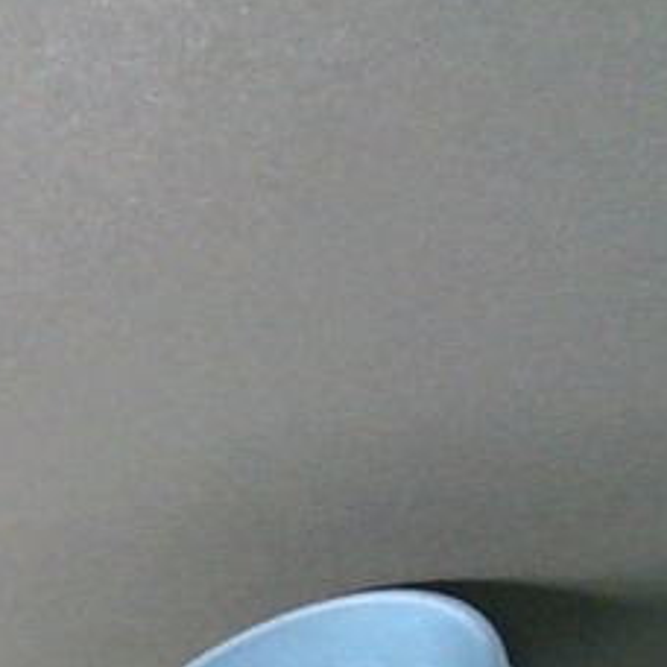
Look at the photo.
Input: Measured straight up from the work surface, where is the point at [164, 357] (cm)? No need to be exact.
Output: 0cm
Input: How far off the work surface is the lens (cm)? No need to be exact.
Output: 18cm
